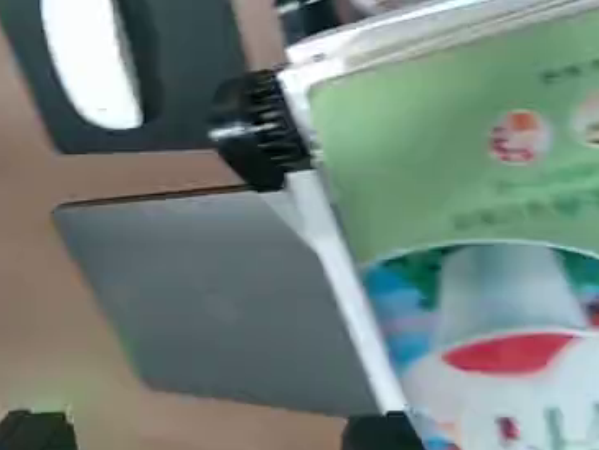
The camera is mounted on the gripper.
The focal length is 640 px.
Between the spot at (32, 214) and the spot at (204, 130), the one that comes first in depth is the spot at (204, 130).
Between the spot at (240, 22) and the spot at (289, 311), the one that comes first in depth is the spot at (240, 22).
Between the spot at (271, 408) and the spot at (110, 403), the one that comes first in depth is the spot at (271, 408).
